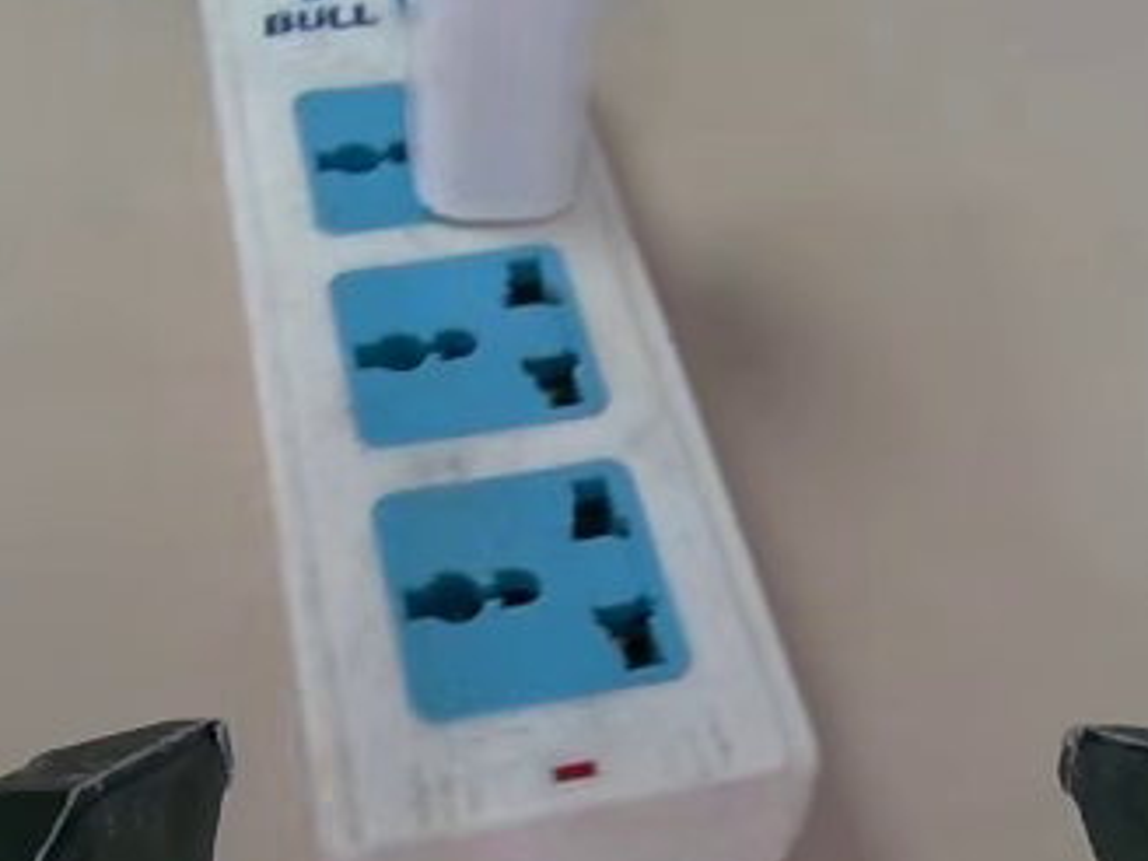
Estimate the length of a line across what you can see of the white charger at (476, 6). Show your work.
Physical size ≈ 2.4 cm
Edges: (410, 4), (589, 11)
Apparent size = √((589 − 410)² + (11 − 4)²) = 179 px
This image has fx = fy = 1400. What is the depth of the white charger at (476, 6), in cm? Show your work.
Distance = focal length × physical size / apparent size = 1400 × 2.4 / 179 = 18.8 cm
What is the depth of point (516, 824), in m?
0.16
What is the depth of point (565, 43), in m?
0.19
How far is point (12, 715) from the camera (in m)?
0.20
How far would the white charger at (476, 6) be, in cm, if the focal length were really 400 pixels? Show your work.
Distance = focal length × physical size / apparent size = 400 × 2.4 / 179 = 5.4 cm
